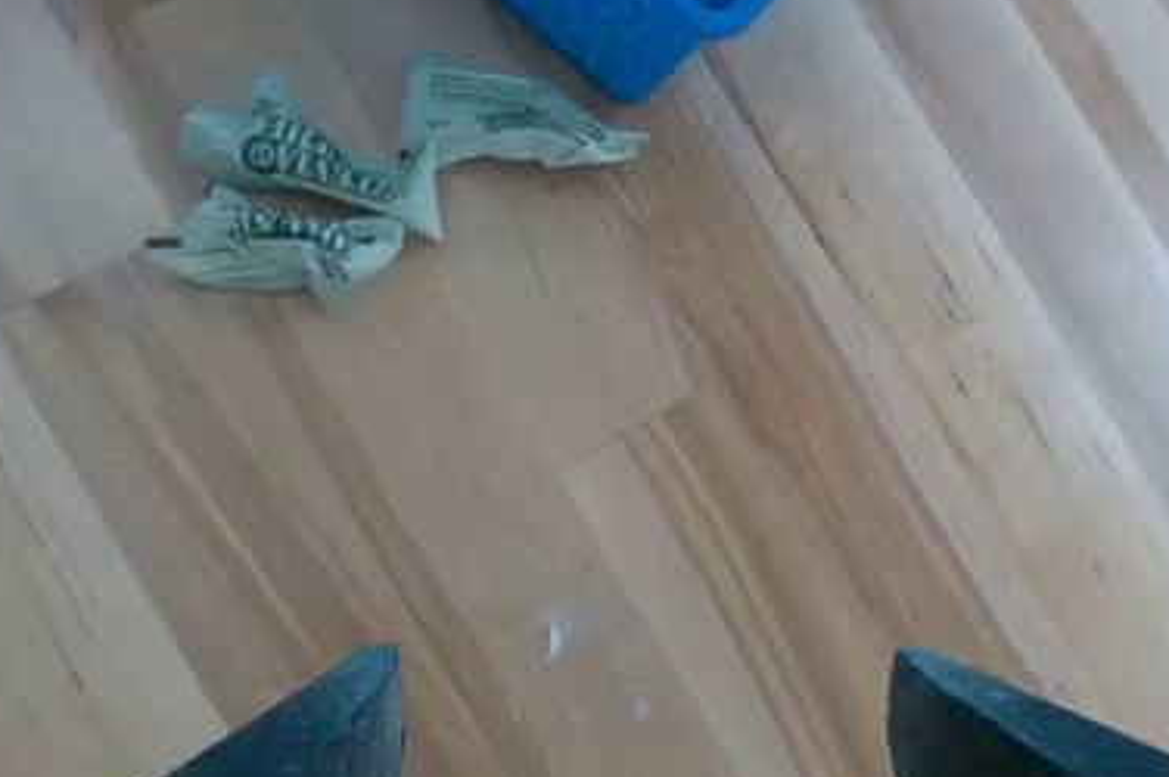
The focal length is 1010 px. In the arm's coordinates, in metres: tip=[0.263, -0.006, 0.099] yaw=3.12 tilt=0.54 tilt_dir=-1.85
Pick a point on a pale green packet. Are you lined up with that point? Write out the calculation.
Pale green packet: pixel (262, 150)
Going straight down, the gripper lands at: (535, 681)
Offset right in the image ≈ -0.061 m
Offset up in the image ≈ 0.111 m
Image right, in the arm's axes = (cos(yaw), sin(yaw)) = (cos(3.12), sin(3.12)) = (-1.000, 0.022)
Image up, in the arm's axes = (-sin(yaw), cos(yaw)) = (-0.022, -1.000)
Move = offset right * image right + offset up * image up = -0.061 * (-1.000, 0.022) + 0.111 * (-0.022, -1.000) = (0.059, -0.112) m
New position = tip + move = (0.263, -0.006) + (0.059, -0.112) = (0.322, -0.118) m
Length of the move = sqrt(0.059^2 + (-0.112)^2) = 0.127 m
Lined up (within 0.02 m)? 0.127 >= 0.02, so no
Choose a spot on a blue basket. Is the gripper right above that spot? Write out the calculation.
Blue basket: pixel (601, 1)
Going straight down, the gripper lands at: (535, 681)
Offset right in the image ≈ 0.009 m
Offset up in the image ≈ 0.145 m
Image right, in the arm's axes = (cos(yaw), sin(yaw)) = (cos(3.12), sin(3.12)) = (-1.000, 0.022)
Image up, in the arm's axes = (-sin(yaw), cos(yaw)) = (-0.022, -1.000)
Move = offset right * image right + offset up * image up = 0.009 * (-1.000, 0.022) + 0.145 * (-0.022, -1.000) = (-0.012, -0.145) m
New position = tip + move = (0.263, -0.006) + (-0.012, -0.145) = (0.251, -0.151) m
Length of the move = sqrt((-0.012)^2 + (-0.145)^2) = 0.145 m
Lined up (within 0.02 m)? 0.145 >= 0.02, so no
